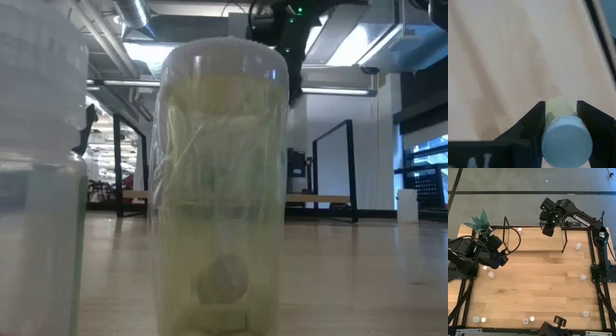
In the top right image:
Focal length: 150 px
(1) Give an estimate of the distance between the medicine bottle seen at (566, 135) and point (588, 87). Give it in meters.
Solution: roughly 0.200 m
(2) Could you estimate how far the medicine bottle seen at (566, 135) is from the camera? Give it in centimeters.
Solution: roughly 7.3 cm
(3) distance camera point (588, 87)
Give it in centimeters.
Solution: roughly 25.4 cm
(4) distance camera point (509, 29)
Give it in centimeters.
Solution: roughly 25.4 cm
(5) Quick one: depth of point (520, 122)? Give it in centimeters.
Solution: roughly 7.4 cm
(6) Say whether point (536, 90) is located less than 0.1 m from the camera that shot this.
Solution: no
